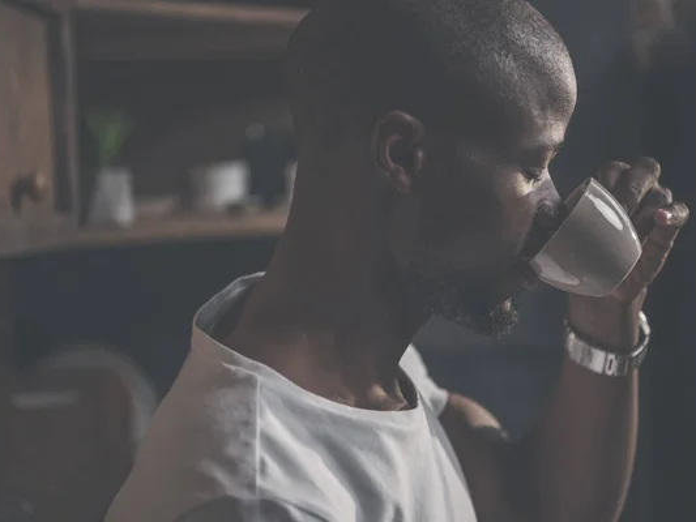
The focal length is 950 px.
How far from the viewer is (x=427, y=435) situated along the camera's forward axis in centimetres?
78

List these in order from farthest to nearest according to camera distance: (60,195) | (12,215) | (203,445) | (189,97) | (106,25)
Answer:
1. (189,97)
2. (106,25)
3. (60,195)
4. (12,215)
5. (203,445)

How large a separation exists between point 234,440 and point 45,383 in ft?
3.16

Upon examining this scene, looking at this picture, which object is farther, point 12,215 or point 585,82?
point 585,82

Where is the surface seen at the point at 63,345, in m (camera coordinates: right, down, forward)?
(-0.55, 0.16, 1.83)

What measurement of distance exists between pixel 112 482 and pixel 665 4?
1.42 meters

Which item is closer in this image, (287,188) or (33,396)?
(33,396)

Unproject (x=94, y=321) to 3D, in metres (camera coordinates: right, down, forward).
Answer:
(-0.49, 0.12, 1.86)

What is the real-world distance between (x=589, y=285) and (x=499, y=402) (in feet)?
4.39

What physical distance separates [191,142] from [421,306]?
48.1 inches

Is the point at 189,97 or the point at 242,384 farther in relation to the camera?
the point at 189,97

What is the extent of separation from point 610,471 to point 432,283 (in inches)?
12.4

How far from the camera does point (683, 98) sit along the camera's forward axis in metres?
1.72

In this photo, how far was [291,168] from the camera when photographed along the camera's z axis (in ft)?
5.68

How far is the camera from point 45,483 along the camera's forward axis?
4.71 ft

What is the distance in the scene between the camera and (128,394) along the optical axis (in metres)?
1.54

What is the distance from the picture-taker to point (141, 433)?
1.58 meters

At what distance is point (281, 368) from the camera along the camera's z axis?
27.8 inches

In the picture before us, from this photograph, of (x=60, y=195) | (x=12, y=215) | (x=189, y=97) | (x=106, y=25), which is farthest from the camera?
(x=189, y=97)

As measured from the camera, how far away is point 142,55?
1799 mm

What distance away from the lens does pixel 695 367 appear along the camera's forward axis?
1678 millimetres

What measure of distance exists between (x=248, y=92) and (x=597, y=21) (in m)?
0.74

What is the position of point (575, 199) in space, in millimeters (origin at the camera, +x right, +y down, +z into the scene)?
(173, -47, 721)
